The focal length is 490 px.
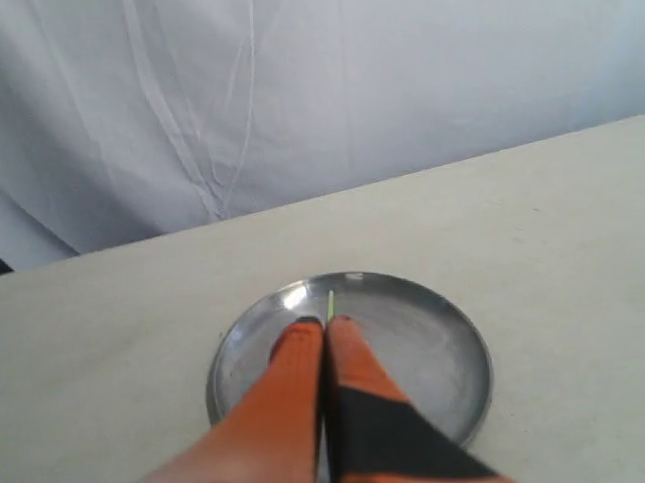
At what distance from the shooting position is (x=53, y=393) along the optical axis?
48.5 centimetres

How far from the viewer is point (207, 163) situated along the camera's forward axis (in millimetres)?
868

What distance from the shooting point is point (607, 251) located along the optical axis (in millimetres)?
631

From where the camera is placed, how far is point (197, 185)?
88.1 centimetres

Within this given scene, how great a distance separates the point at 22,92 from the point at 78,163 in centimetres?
12.7

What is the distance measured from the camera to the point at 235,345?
519mm

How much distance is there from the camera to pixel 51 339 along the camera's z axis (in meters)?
0.548

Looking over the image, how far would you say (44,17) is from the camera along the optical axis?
0.670m

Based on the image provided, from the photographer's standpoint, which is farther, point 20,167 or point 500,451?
point 20,167

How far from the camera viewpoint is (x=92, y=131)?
0.767 metres

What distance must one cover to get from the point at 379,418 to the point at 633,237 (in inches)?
27.52

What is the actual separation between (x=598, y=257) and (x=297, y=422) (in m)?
0.649

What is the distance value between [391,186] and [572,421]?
0.456 metres

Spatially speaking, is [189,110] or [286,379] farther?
[189,110]

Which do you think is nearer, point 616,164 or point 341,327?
point 341,327

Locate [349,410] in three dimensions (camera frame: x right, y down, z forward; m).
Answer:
(0.004, 0.030, 0.077)

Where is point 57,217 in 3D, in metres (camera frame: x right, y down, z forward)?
(-0.439, -0.002, 0.838)

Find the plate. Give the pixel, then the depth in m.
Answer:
(433, 343), 0.513 m
